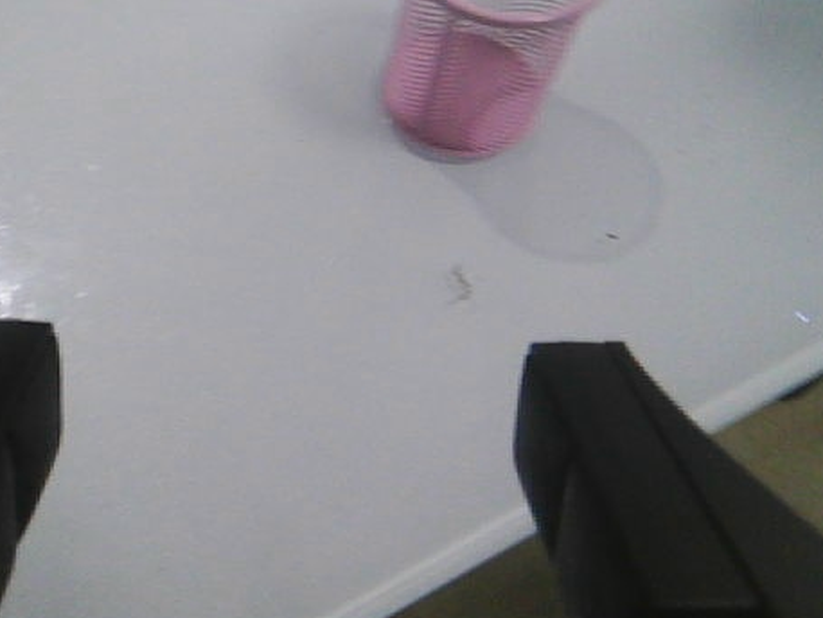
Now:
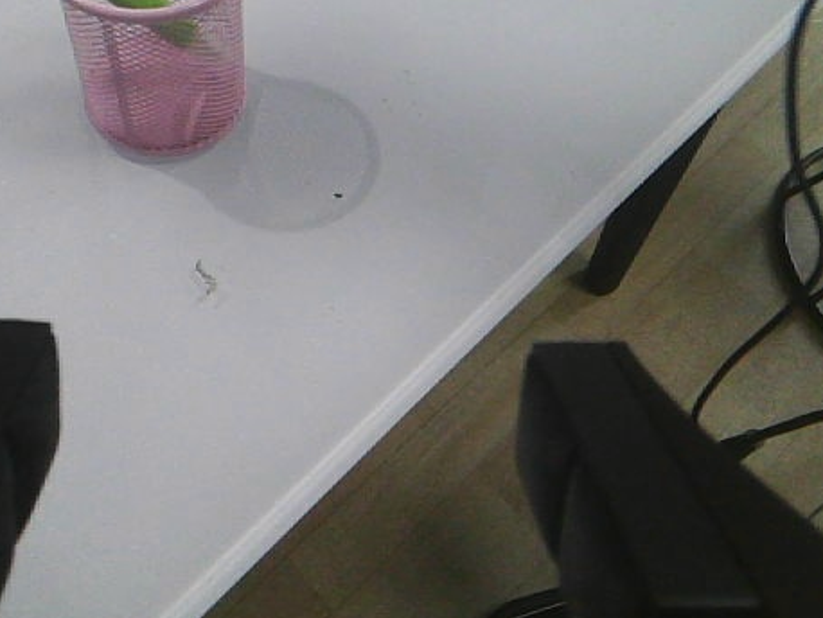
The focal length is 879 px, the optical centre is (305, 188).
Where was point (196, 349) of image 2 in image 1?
[443, 349]
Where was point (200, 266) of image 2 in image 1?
[459, 271]
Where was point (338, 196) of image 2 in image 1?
[612, 237]
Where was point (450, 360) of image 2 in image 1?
hidden
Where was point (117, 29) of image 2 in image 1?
[457, 25]
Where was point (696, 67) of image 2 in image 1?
out of view
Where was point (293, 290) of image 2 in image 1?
[549, 319]
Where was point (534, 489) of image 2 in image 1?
on the gripper
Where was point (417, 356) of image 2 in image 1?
hidden
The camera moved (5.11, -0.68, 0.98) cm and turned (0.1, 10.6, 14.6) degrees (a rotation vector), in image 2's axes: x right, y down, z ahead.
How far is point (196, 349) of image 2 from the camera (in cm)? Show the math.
Match in image 1: (443, 349)
Lens distortion: small
With the camera's turn undone = (443, 349) rotated by (-0.1, -10.6, -14.6) degrees = (317, 329)
Shift in x = 317 − 196 = 121 px
Pixels from centre = 317 − 305 = 12 px
Depth = (focal length × move right − pixels from centre × move ahead) / shift = (879 × 5.11 − 12 × 0.98) / 121 = (4491.69 − 11.76) / 121 = 4479.93 / 121 = 37.0 cm
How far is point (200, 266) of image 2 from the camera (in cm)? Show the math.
Match in image 1: (459, 271)
Lens distortion: small
With the camera's turn undone = (459, 271) rotated by (-0.1, -10.6, -14.6) degrees = (312, 251)
Shift in x = 312 − 200 = 112 px
Pixels from centre = 312 − 305 = 7 px
Depth = (focal length × move right − pixels from centre × move ahead) / shift = (879 × 5.11 − 7 × 0.98) / 112 = (4491.69 − 6.86) / 112 = 4484.83 / 112 = 40.0 cm
